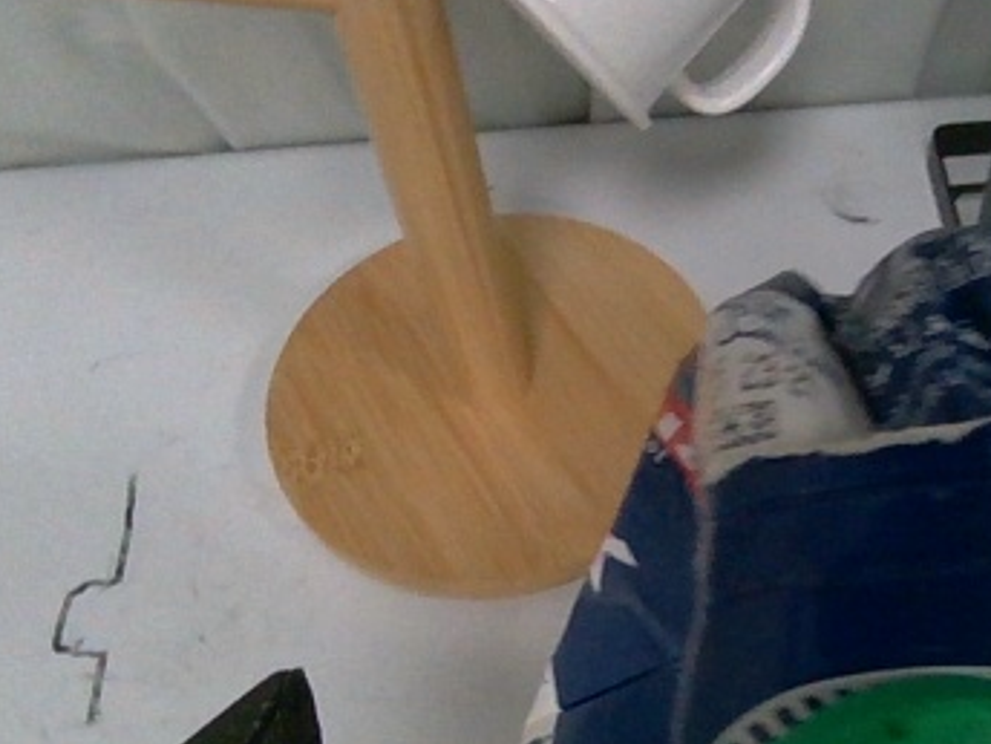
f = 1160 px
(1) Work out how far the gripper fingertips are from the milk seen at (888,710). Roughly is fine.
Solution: 0.05 m.
